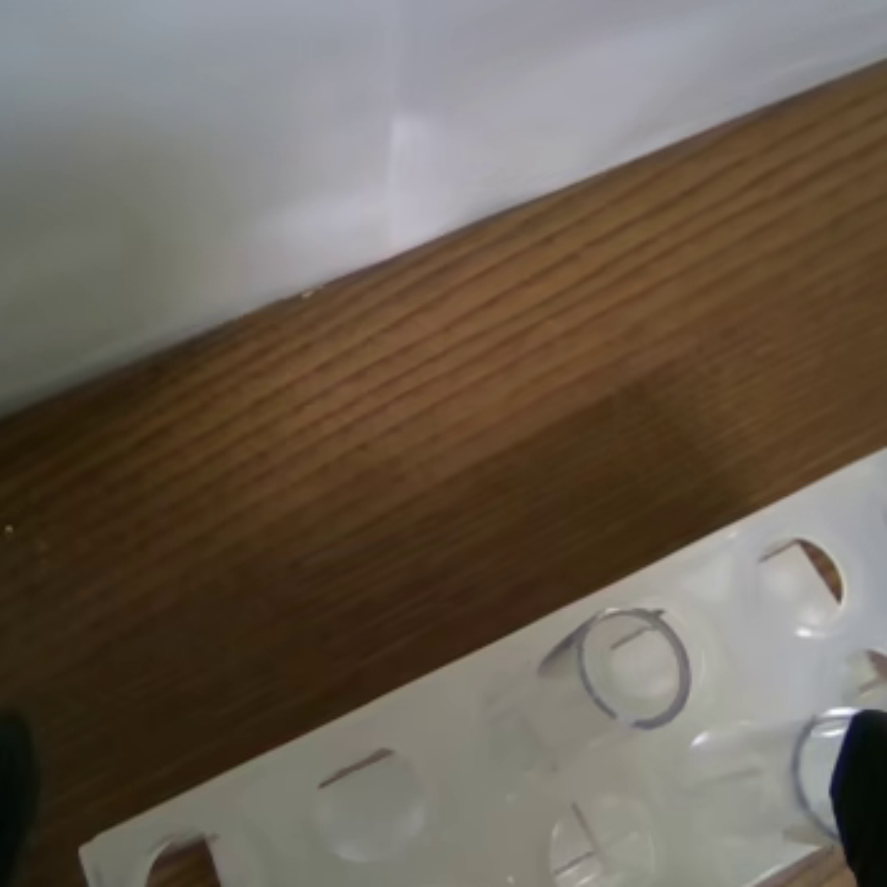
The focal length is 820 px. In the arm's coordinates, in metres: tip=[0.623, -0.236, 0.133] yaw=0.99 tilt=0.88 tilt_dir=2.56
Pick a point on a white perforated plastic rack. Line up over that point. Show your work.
White perforated plastic rack: pixel (515, 786)
Going straight down, the gripper lands at: (428, 780)
Offset right in the image ≈ 0.014 m
Offset up in the image ≈ 0.000 m
Image right, in the arm's axes = (cos(yaw), sin(yaw)) = (cos(0.99), sin(0.99)) = (0.549, 0.836)
Image up, in the arm's axes = (-sin(yaw), cos(yaw)) = (-0.836, 0.549)
Move = offset right · image right + offset up · image up = 0.014 · (0.549, 0.836) + 0.000 · (-0.836, 0.549) = (0.008, 0.012) m
Goal = tip + move = (0.623, -0.236) + (0.008, 0.012) = (0.631, -0.224) m
Length of the move = √(0.008² + 0.012²) = 0.014 m
Lined up before the move (within 0.02 m)? 0.014 < 0.02, so yes
